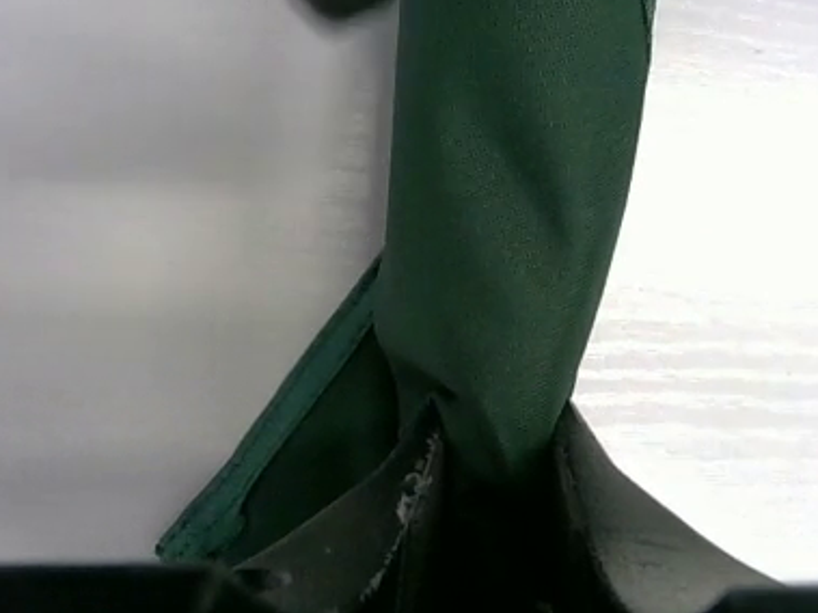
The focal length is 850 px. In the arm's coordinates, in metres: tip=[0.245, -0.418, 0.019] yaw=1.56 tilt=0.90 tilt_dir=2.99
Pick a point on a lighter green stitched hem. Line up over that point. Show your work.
Lighter green stitched hem: at (206, 527)
Going straight down, the gripper lands at: (484, 412)
Offset right in the image ≈ -0.050 m
Offset up in the image ≈ -0.019 m
Image right, in the arm's axes = (cos(yaw), sin(yaw)) = (cos(1.56), sin(1.56)) = (0.011, 1.000)
Image up, in the arm's axes = (-sin(yaw), cos(yaw)) = (-1.000, 0.011)
Move = offset right · image right + offset up · image up = -0.050 · (0.011, 1.000) + (-0.019) · (-1.000, 0.011) = (0.018, -0.050) m
New position = tip + move = (0.245, -0.418) + (0.018, -0.050) = (0.263, -0.468) m
Distance to move = √(0.018² + (-0.050)²) = 0.053 m
Lined up already (within 0.02 m)? 0.053 ≥ 0.02, so no
